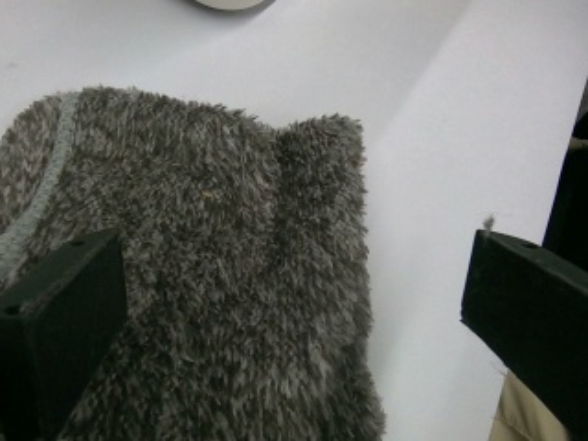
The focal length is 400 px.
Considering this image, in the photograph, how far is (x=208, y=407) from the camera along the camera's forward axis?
9.9cm

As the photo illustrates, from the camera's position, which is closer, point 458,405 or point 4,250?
point 4,250

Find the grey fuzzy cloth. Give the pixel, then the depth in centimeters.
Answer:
(192, 267), 12.1 centimeters

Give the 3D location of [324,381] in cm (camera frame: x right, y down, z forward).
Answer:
(0.8, 4.2, 10.5)

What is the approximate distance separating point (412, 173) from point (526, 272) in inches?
4.89

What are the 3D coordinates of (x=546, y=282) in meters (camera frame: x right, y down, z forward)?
(0.046, 0.011, 0.077)

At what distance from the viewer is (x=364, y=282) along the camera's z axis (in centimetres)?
12.8

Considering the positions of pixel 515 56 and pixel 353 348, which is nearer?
pixel 353 348

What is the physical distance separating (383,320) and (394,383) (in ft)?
0.078

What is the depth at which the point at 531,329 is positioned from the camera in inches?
3.15

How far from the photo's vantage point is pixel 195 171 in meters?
0.141

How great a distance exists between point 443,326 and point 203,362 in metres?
0.109

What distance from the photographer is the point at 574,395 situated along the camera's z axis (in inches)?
2.83

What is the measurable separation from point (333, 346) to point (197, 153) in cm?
8.1

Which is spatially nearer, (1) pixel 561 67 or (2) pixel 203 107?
(2) pixel 203 107

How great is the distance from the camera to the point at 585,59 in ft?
0.886

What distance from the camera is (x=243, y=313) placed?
0.117 metres

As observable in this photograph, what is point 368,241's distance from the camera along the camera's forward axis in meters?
0.180
